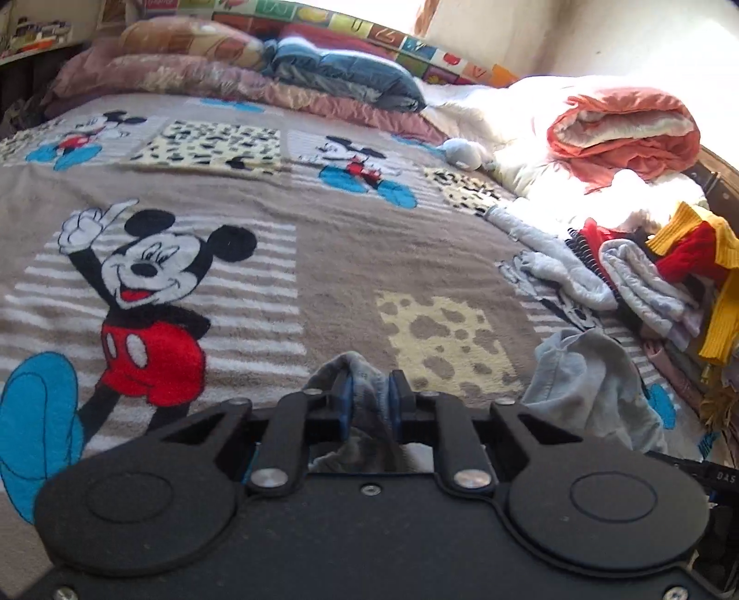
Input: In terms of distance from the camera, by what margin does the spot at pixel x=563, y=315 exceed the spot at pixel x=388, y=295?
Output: About 10.7 cm
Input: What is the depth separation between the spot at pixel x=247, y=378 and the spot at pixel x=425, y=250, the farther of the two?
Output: About 23.8 cm
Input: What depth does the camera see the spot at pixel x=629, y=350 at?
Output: About 47.5 cm
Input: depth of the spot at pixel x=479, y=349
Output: About 35.3 cm
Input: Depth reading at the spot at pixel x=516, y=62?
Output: About 146.2 cm
